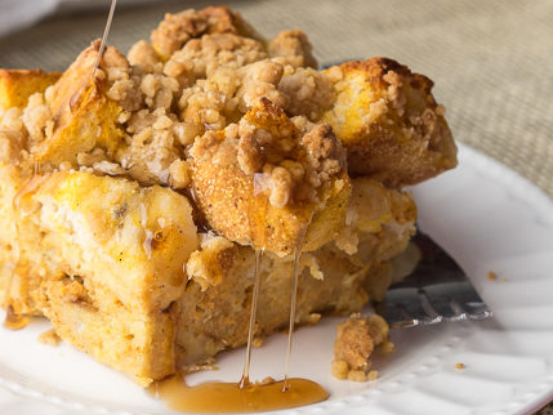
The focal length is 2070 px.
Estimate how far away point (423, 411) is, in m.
0.483
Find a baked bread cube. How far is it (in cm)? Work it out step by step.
Location: (389, 121)
Edge pixels: (339, 66), (436, 174)
Span in the image = sqrt((436 - 339)^2 + (174 - 66)^2) = 145 px
Physical span: about 3.7 cm
Distance from the camera = focal length * physical span / span in the image = 2070 * 3.7 / 145 = 52.8 cm
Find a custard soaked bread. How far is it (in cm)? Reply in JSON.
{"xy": [187, 188], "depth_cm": 50.3}
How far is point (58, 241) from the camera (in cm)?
50.5
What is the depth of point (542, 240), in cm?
55.9
